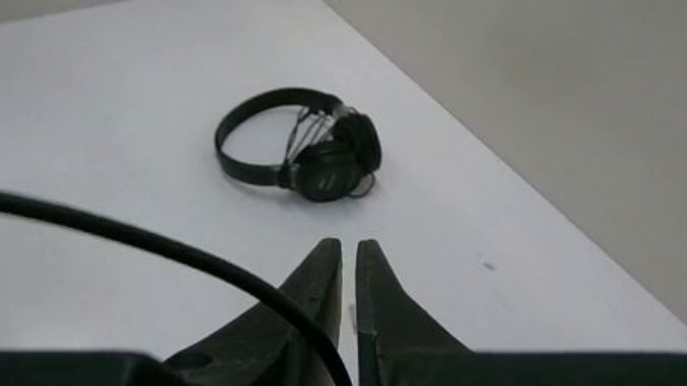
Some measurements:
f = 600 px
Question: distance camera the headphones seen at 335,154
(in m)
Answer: 0.601 meters

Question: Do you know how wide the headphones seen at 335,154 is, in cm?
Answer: 18.4 centimeters

